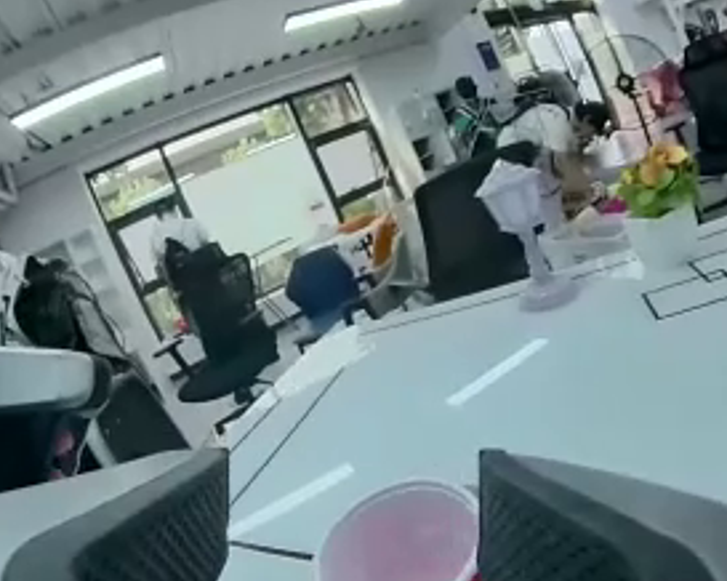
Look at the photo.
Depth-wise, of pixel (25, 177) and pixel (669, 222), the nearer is pixel (669, 222).
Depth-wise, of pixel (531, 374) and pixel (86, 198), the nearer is pixel (531, 374).
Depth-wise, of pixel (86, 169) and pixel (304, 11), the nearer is pixel (304, 11).
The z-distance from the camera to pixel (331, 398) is 1.7 ft.
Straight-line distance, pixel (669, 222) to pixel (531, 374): 0.8 ft.
